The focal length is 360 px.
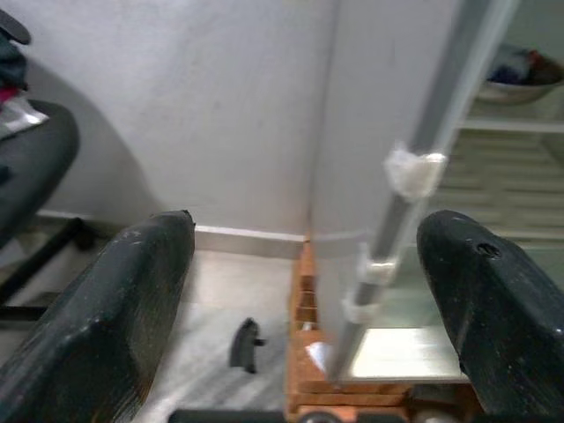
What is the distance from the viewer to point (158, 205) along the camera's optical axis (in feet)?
3.054

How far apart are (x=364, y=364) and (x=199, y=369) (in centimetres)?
40.4

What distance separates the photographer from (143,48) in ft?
2.198

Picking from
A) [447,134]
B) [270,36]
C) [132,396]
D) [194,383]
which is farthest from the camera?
[194,383]

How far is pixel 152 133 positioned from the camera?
79.3 cm

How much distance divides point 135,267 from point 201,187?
32.99 inches

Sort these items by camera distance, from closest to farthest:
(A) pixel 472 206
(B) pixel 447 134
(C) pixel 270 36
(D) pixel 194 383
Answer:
(B) pixel 447 134 → (A) pixel 472 206 → (C) pixel 270 36 → (D) pixel 194 383

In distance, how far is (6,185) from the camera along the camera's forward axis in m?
0.496

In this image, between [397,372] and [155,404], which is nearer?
[397,372]

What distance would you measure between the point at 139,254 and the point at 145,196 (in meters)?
0.902

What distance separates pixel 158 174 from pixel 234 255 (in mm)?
314

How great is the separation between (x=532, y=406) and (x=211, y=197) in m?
0.874

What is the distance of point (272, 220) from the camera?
94.4 cm

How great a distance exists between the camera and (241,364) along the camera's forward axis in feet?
2.658

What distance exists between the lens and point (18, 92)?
582 mm

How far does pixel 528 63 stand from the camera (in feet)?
1.316

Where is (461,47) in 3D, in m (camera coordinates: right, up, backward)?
(0.107, 0.099, -0.214)

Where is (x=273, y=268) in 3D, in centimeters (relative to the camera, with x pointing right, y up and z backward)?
(-3.0, -16.0, -100.3)

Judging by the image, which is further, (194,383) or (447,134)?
(194,383)

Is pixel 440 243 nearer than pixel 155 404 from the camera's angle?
Yes

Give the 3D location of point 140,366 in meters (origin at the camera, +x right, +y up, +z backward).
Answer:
(-0.028, -0.030, -0.069)

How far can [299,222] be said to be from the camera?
93.9cm

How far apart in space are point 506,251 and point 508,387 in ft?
0.084
